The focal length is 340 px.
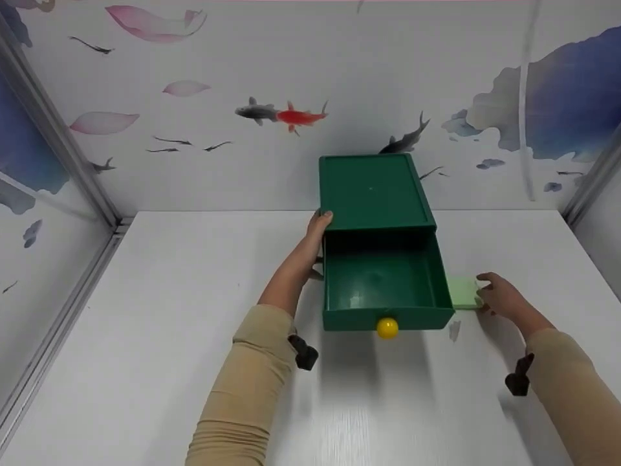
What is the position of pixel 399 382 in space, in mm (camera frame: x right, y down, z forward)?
(155, 260, 587)

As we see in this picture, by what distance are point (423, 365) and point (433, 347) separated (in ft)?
0.141

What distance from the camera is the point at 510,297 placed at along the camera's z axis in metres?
0.564

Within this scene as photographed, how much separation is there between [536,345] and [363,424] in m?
0.292

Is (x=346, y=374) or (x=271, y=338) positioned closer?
(x=271, y=338)

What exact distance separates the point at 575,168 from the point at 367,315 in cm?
68.7

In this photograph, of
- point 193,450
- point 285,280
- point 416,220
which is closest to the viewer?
point 193,450

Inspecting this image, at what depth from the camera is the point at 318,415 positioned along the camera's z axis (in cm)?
56.4

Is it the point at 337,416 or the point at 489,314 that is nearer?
the point at 337,416

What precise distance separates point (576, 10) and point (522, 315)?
52.9cm

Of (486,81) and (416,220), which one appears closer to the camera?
(416,220)

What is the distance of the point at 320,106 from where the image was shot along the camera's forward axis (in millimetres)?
714

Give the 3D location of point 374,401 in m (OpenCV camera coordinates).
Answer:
(0.108, 0.283, 0.571)

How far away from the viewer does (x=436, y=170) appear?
0.803m

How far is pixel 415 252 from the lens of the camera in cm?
55.4

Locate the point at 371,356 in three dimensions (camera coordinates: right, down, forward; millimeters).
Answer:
(114, 226, 624)

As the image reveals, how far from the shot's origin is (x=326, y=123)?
2.435 feet

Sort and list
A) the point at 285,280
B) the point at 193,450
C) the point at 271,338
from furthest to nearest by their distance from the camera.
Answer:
the point at 285,280 → the point at 271,338 → the point at 193,450

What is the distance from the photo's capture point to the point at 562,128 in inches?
27.83

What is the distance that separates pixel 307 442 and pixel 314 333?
0.179 meters

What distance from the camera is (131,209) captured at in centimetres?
92.6

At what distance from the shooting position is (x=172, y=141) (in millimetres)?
779

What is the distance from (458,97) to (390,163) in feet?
0.687
